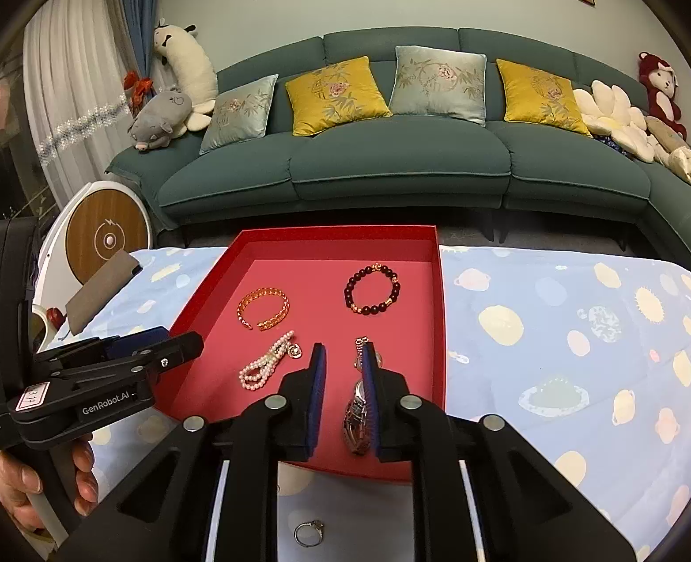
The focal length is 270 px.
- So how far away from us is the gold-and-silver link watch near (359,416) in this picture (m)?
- approximately 0.181m
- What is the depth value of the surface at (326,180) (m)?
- approximately 0.814m
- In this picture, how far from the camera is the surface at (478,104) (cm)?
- approximately 84.4cm
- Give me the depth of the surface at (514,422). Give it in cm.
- approximately 15.9cm
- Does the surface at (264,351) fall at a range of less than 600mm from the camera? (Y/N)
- Y
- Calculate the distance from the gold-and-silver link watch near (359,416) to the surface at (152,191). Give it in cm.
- approximately 133.9cm
